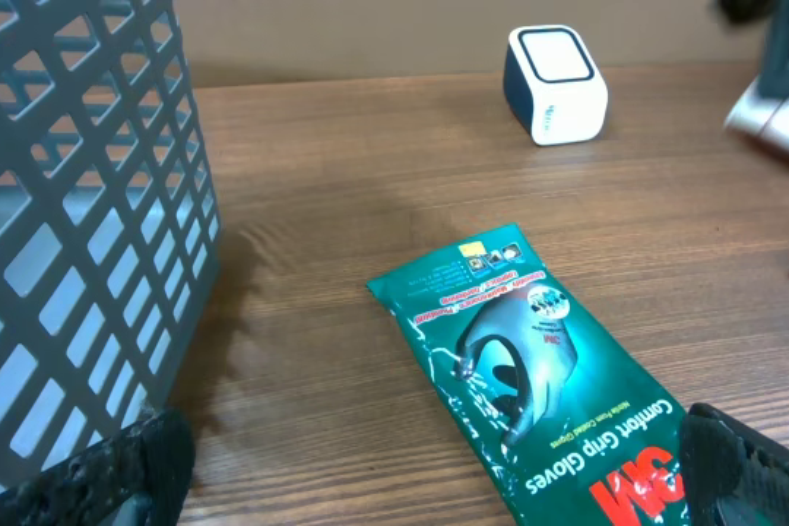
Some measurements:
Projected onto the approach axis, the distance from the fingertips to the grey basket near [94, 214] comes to 11.1 cm.
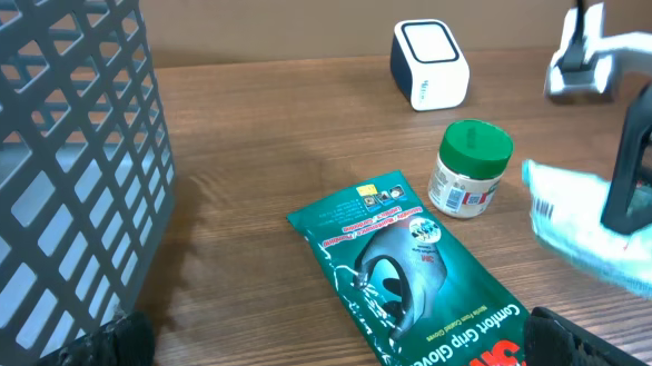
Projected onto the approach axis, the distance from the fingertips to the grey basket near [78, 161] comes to 11.1 cm.
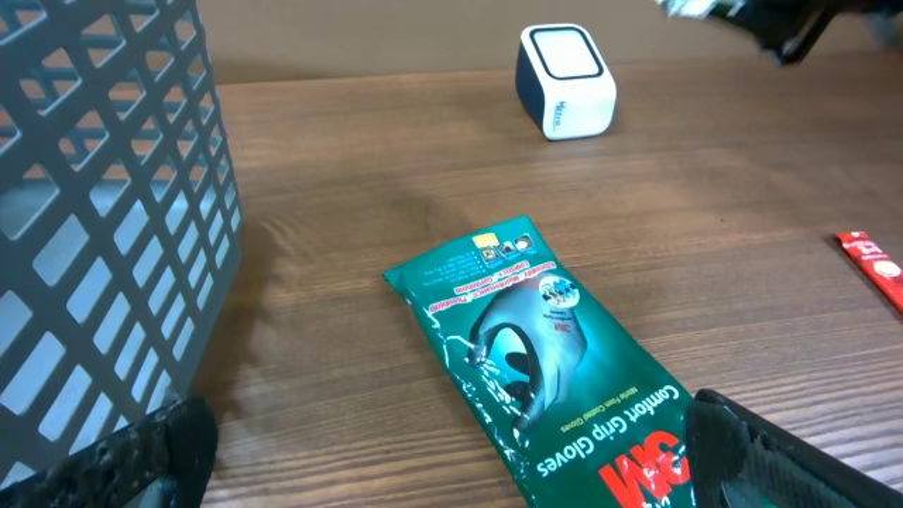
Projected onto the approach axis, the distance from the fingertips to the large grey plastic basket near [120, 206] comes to 11.2 cm.
